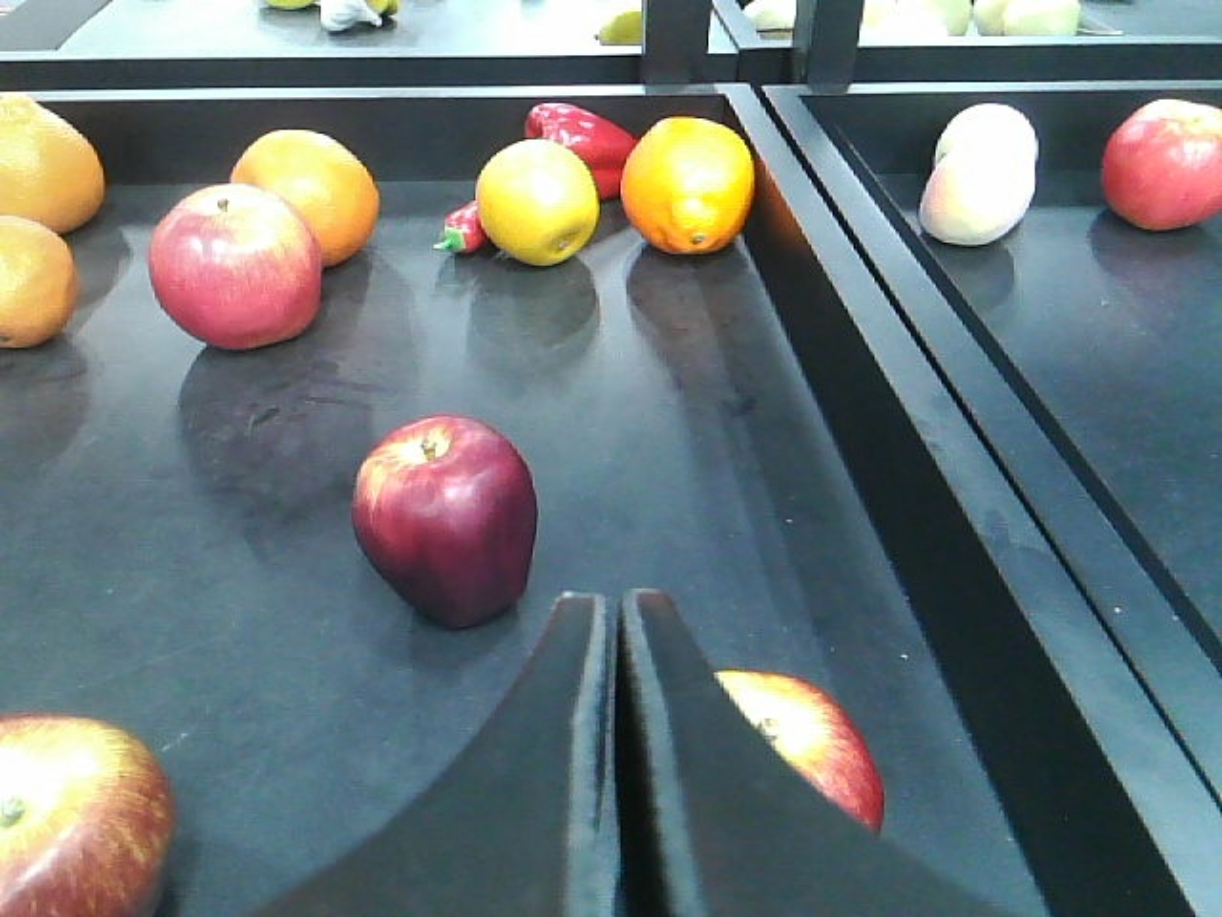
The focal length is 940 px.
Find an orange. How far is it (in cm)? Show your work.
Location: (690, 172)
Opposite edges: (687, 117), (687, 253)
Size in pixels = 253 - 117 = 136 px
Physical size ≈ 9.3 cm
Distance = focal length · physical size / size in pixels = 940 · 9.3 / 136 = 64.3 cm
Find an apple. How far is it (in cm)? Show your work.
Location: (235, 258)
Opposite edges: (234, 184), (234, 348)
Size in pixels = 348 - 184 = 164 px
Physical size ≈ 9.6 cm
Distance = focal length · physical size / size in pixels = 940 · 9.6 / 164 = 55.0 cm
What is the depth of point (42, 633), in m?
0.402
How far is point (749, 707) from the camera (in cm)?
28.9
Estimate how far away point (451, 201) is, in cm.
75.3
